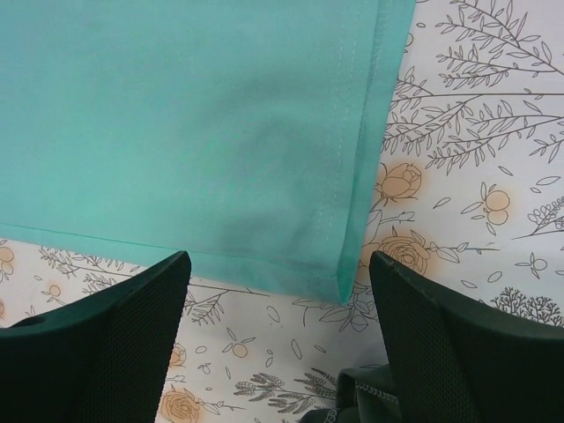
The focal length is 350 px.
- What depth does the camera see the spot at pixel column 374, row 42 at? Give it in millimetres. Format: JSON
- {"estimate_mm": 158}
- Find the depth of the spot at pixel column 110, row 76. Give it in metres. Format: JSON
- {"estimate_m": 0.189}
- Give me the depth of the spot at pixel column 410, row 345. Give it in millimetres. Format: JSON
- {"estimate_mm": 105}
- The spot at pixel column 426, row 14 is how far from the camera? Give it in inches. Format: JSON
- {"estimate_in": 6.0}
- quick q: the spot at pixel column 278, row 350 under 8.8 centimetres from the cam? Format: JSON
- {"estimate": false}
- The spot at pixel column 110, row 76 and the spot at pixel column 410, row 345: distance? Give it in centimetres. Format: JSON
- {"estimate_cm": 19.6}
